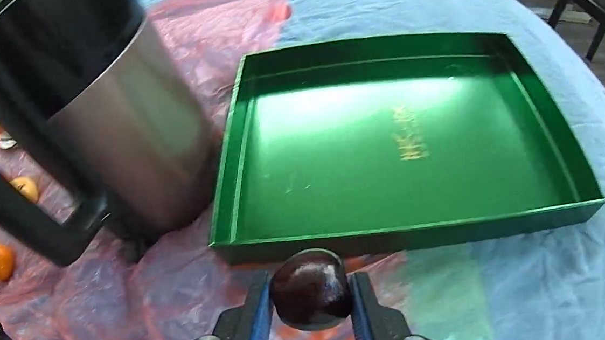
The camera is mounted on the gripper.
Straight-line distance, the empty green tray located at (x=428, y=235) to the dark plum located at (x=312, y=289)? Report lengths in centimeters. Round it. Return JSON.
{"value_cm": 12}
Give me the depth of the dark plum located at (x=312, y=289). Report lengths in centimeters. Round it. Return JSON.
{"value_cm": 10}
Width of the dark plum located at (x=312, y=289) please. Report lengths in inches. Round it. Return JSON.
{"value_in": 1}
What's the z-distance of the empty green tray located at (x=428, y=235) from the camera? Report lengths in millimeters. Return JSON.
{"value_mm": 201}
